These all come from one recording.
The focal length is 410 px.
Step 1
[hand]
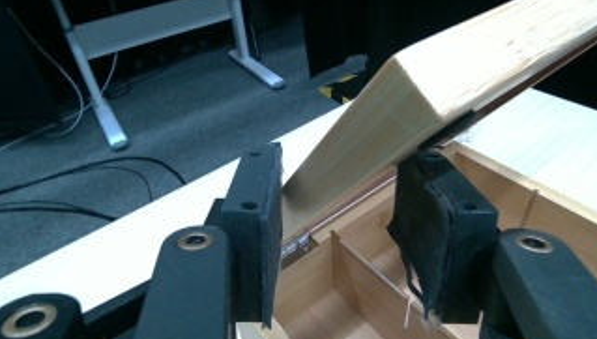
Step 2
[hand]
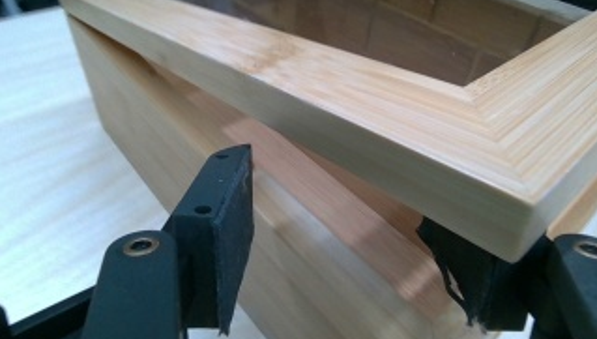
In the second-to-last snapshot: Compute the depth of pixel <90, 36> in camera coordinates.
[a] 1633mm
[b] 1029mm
a
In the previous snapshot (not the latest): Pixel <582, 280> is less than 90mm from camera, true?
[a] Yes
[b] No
a
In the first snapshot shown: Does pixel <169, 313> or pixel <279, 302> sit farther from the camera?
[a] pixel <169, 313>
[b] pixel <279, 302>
b
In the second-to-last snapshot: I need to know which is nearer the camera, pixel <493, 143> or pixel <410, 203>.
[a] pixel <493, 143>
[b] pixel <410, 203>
b
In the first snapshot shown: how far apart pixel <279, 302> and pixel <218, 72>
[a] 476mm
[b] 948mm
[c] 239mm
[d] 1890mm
d
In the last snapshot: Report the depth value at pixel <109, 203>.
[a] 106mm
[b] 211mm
b
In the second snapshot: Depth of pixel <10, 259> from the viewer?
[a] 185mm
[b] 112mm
a
